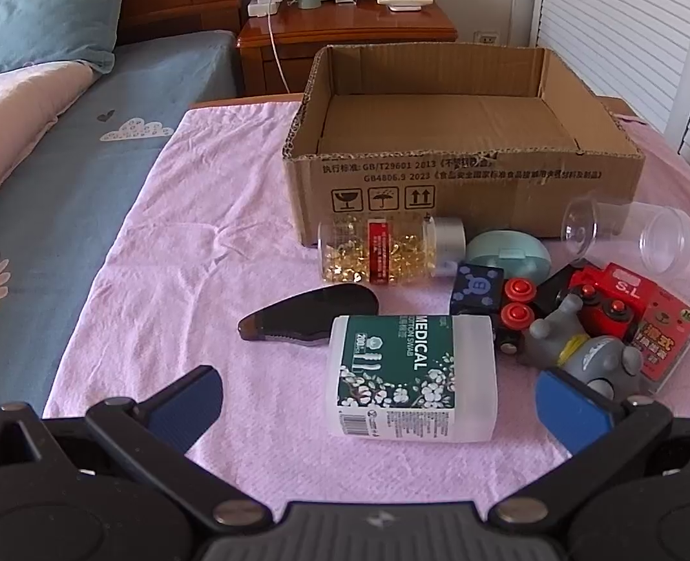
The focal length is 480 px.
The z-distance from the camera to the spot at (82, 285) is 45 cm.
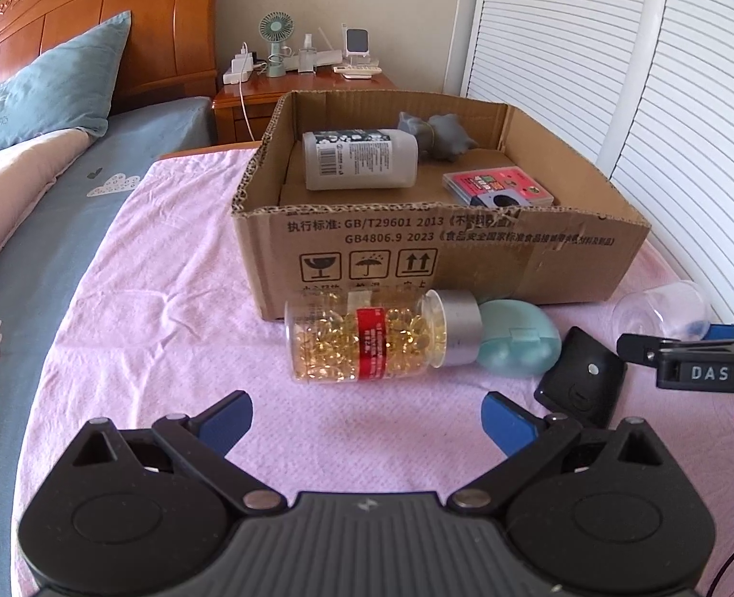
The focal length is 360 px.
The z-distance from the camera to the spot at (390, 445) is 16 cm.
